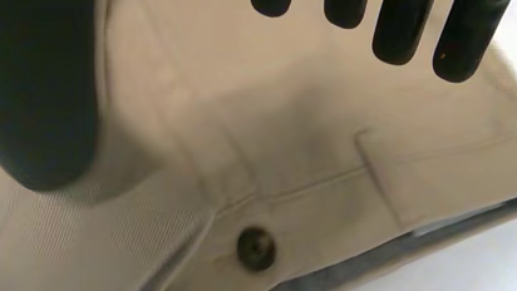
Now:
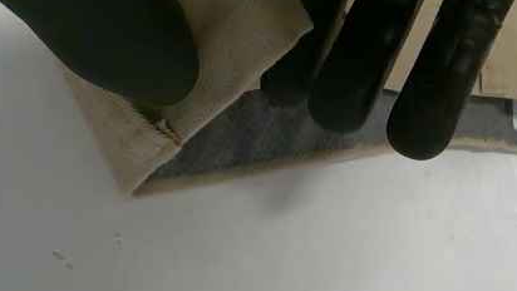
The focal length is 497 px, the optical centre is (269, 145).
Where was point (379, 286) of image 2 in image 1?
out of view
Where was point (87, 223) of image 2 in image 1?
out of view
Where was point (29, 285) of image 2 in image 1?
out of view
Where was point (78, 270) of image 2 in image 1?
out of view
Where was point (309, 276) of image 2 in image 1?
out of view
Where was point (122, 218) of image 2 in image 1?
out of view
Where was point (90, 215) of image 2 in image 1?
out of view
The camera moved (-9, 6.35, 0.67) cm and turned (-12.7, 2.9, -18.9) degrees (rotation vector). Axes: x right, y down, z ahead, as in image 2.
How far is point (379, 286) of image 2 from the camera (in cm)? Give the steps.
In image 1: out of view, so can't triangulate
Estimated depth ≈ 18.7 cm
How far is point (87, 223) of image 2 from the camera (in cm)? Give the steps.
In image 1: out of view, so can't triangulate
Estimated depth ≈ 14.6 cm
